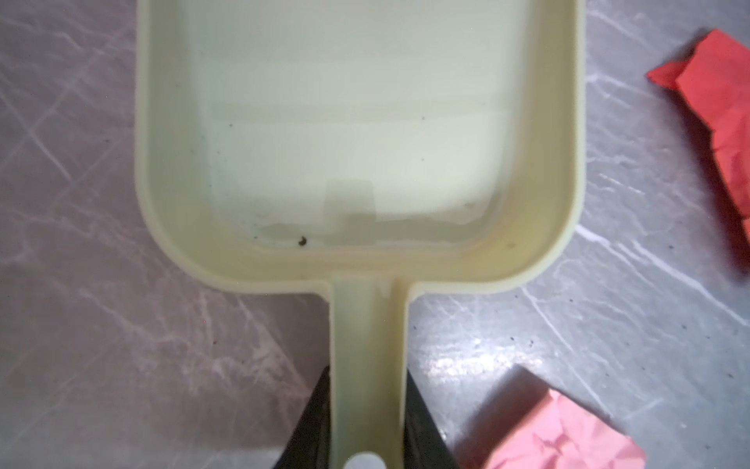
With the dustpan located at [365, 142] as the goal, is the required motion of the pink scrap located at [568, 439] to the left or to the right in the image?
Options: right | left
=> left
which vertical way in the frame should the gripper move to stay clear of the dustpan located at [365, 142]?
Options: up | down
=> down
To get to the pink scrap located at [568, 439], does the dustpan located at [365, 142] need to travel up or down in the frame?
Options: down | up
=> down
